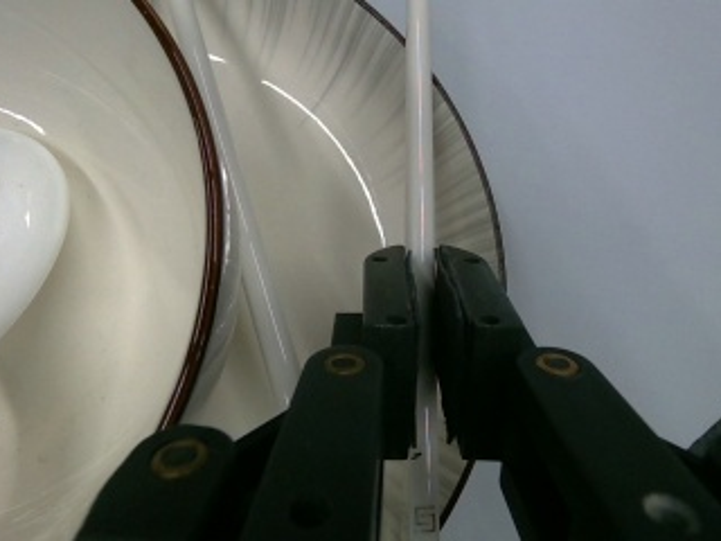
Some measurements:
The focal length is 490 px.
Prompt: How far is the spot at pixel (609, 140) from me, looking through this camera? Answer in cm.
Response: Its depth is about 15.7 centimeters.

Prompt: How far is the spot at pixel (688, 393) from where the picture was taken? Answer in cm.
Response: The depth is 14.7 centimeters.

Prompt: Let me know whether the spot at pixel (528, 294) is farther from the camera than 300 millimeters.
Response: No.

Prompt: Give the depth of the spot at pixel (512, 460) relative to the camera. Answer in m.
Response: Approximately 0.075 meters.

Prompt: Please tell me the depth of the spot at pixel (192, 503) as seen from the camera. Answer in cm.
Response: Around 5.3 centimeters.

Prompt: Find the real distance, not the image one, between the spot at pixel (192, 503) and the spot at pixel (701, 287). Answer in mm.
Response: I get 163 millimeters.

